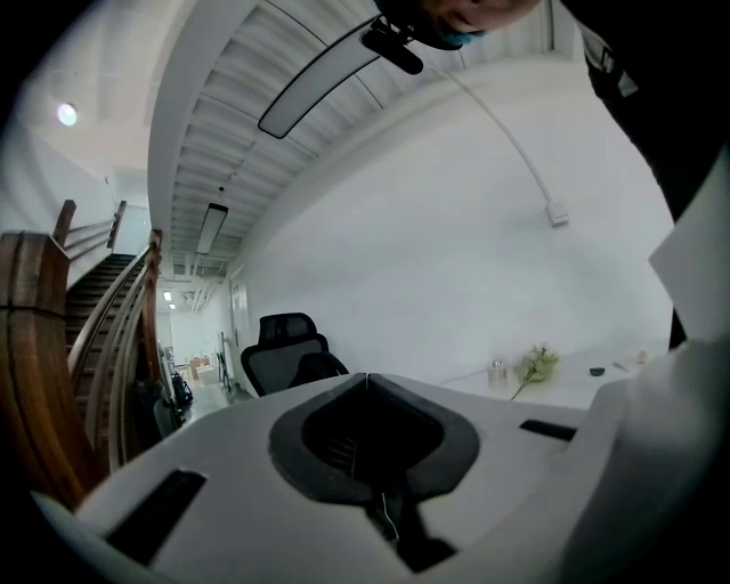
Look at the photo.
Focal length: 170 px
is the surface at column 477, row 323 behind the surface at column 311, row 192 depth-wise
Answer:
nope
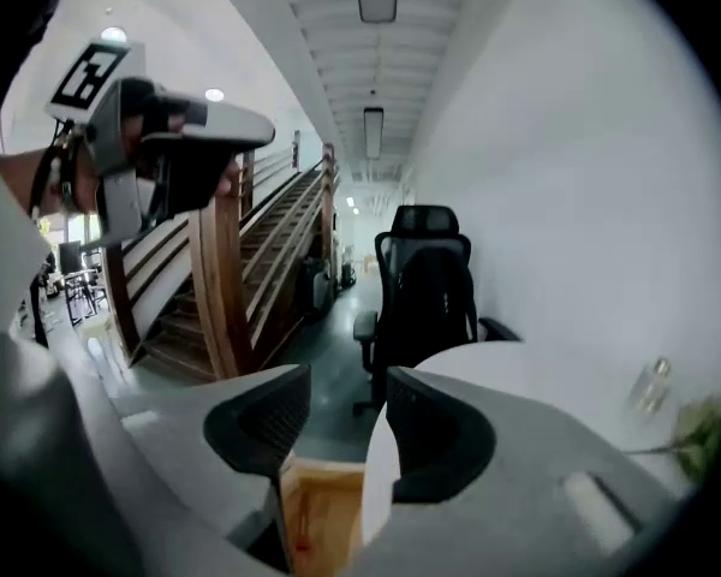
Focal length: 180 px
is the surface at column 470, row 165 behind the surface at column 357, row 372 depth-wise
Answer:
nope
